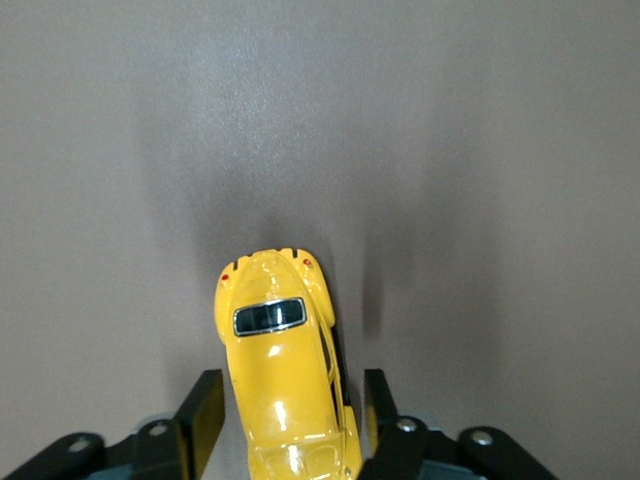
Input: If I'm looking through this camera, how far away is the yellow beetle car at (285, 377)?
Output: 15.0 centimeters
Input: i need the depth for the surface at (124, 360)
Output: 17.7 centimeters
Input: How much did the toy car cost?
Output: I can't tell the toy car's price from the photo.
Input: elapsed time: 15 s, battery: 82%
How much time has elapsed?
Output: The elapsed time is 15 seconds.
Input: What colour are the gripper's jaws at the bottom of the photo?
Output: The gripper's jaws are black.
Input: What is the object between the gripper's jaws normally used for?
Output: It is a toy car, normally used for play or for display in a collection.
